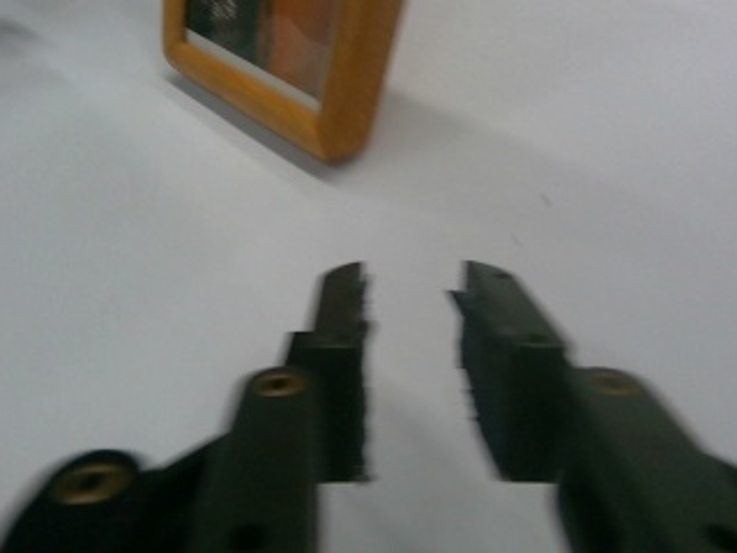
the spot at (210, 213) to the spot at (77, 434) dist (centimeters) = 8.7
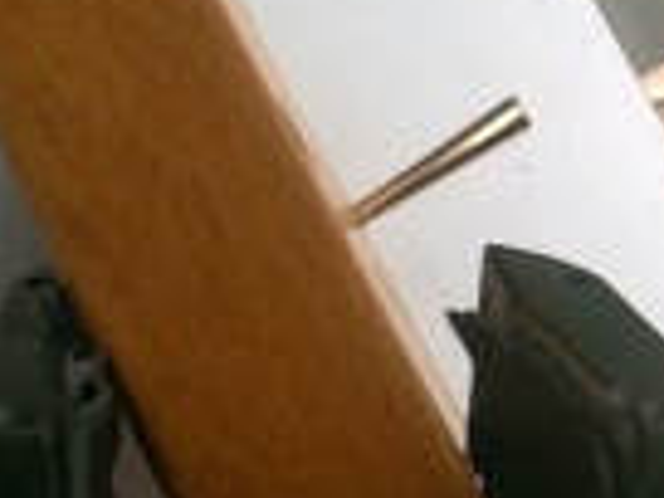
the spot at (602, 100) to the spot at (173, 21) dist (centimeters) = 36.4
